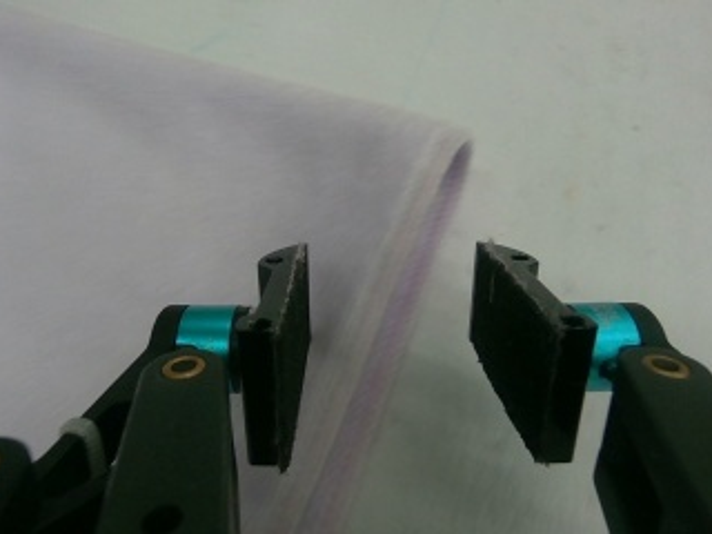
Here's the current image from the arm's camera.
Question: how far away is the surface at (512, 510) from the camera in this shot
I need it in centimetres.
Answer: 10.1 centimetres

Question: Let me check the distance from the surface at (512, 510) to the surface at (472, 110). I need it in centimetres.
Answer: 11.5 centimetres

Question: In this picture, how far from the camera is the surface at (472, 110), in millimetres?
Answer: 156 millimetres

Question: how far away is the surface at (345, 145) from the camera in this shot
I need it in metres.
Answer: 0.138 metres

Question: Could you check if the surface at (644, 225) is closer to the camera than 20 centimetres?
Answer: yes

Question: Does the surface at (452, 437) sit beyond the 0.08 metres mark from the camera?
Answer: yes

